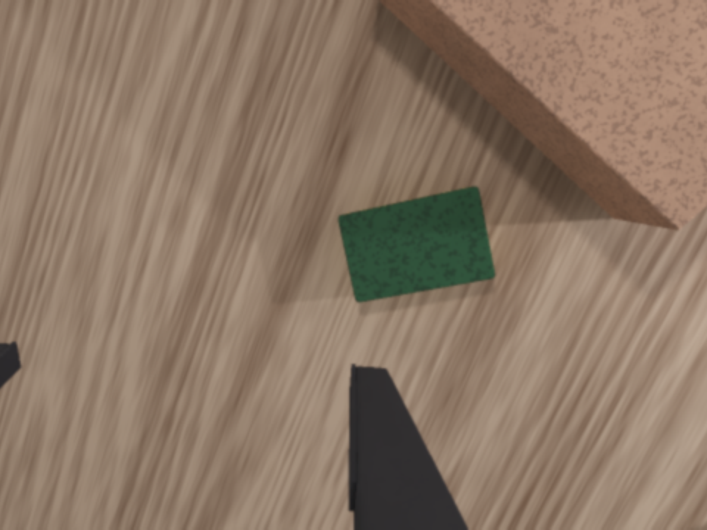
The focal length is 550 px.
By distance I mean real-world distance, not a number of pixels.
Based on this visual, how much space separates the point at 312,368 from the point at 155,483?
16.2cm

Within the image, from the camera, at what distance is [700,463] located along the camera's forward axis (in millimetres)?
357

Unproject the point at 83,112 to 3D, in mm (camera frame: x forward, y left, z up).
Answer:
(394, 196, 110)

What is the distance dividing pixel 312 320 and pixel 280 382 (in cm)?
5.3

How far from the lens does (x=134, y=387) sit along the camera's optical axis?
0.42m

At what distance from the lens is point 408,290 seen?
0.34 m

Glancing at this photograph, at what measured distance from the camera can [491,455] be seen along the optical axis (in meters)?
0.38

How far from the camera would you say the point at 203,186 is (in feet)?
1.27

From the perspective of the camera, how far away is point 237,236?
387mm

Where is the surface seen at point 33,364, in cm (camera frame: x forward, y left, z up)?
(42.9, 25.4, -7.9)

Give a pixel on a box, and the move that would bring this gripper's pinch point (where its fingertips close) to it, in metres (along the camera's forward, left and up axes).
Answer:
(631, 89), offset (0.141, -0.152, 0.095)

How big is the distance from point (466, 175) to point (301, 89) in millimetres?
122

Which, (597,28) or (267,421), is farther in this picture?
(267,421)

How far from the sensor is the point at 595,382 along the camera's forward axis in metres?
0.36

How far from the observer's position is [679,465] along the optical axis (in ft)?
1.18

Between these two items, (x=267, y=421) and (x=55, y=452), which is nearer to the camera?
(x=267, y=421)

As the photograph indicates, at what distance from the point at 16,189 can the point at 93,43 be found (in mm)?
125

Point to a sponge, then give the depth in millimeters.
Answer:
(417, 245), 340 millimeters
